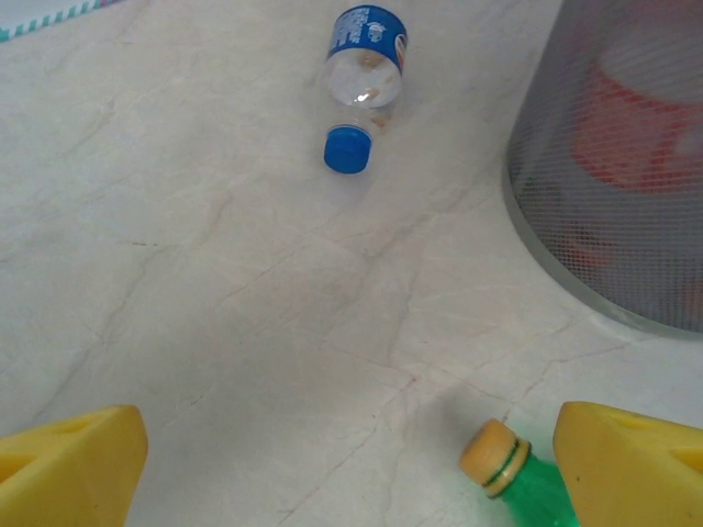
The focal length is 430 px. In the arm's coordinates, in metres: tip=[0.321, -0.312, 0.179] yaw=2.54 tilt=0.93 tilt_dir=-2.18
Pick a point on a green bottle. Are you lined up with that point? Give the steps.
Green bottle: pixel (499, 461)
Where the gripper would land if it went straight down: (344, 463)
Gap right in the picture ≈ 0.069 m
Gap up in the picture ≈ -0.001 m
Picture right, in the arm's axes = (cos(yaw), sin(yaw)) = (cos(2.54), sin(2.54)) = (-0.824, 0.566)
Picture up, in the arm's axes = (-sin(yaw), cos(yaw)) = (-0.566, -0.824)
Move = gap right × picture right + gap up × picture up = 0.069 × (-0.824, 0.566) + (-0.001) × (-0.566, -0.824) = (-0.056, 0.040) m
Goal = tip + move = (0.321, -0.312) + (-0.056, 0.040) = (0.265, -0.272) m
Length of the move = √((-0.056)² + 0.040²) = 0.069 m
Lined up (within 0.02 m)? 0.069 ≥ 0.02, so no
